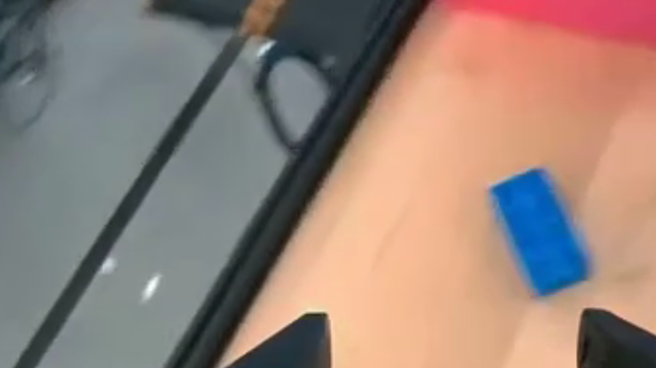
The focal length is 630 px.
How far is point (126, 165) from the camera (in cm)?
174.3
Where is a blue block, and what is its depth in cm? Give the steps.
Position in the image: (548, 246)
Edge pixels: (518, 177), (565, 285)
Size in the image = sqrt((565 - 518)^2 + (285 - 177)^2) = 118 px
Actual size: about 6.4 cm
Depth = focal length * actual size / size in the image = 630 * 6.4 / 118 = 34.2 cm
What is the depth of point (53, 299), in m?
1.630
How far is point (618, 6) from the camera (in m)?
0.348
